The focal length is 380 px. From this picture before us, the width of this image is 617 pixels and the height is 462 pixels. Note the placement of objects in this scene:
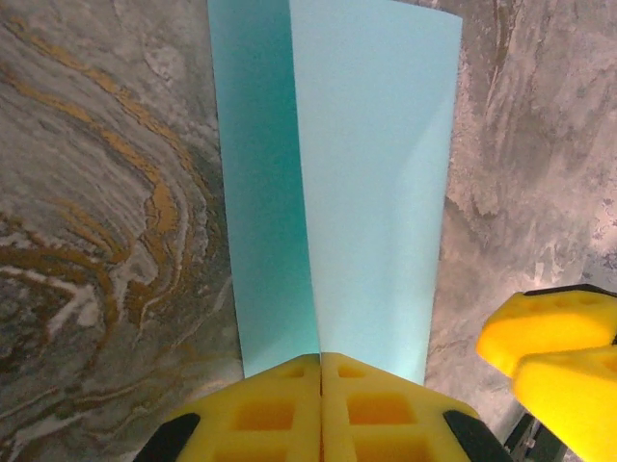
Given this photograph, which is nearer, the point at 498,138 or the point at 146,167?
the point at 146,167

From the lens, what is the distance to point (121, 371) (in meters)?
0.076

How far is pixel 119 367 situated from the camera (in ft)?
0.246

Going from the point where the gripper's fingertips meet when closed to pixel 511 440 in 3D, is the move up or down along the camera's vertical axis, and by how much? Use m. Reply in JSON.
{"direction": "down", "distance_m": 0.204}

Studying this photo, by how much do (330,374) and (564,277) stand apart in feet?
1.395

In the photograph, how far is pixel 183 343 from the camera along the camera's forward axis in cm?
8.5

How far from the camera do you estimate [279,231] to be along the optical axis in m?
0.095

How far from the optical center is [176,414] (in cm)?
6.3

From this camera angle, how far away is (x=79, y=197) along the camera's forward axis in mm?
63

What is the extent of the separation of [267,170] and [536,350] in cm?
14.2

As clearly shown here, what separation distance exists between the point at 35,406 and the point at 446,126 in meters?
0.144

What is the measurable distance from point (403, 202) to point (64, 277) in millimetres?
103

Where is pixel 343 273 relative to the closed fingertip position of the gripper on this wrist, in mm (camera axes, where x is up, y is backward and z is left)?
(22, -25, -8)

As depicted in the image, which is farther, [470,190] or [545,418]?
[470,190]

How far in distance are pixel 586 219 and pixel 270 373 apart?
18.06 inches

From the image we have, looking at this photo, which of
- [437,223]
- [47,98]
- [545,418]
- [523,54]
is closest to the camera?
[47,98]

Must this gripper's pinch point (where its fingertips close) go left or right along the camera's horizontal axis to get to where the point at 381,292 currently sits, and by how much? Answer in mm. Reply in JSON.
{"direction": "right", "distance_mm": 23}

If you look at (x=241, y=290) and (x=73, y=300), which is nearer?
(x=73, y=300)

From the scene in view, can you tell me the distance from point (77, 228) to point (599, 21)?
13.13 inches

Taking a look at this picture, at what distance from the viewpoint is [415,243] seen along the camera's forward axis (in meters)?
0.147

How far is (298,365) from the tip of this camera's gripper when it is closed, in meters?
0.013

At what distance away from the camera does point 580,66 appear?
0.823 ft

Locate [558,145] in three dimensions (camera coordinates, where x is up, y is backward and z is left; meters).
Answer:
(0.060, -0.261, -0.171)

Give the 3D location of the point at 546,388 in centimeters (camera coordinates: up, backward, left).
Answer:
(-5.1, -12.2, -7.6)

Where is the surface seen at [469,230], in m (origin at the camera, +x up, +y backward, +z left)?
(0.001, -0.185, -0.077)

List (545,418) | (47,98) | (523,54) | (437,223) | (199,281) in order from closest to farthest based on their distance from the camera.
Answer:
1. (47,98)
2. (199,281)
3. (545,418)
4. (437,223)
5. (523,54)

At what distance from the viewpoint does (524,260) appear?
0.272 metres
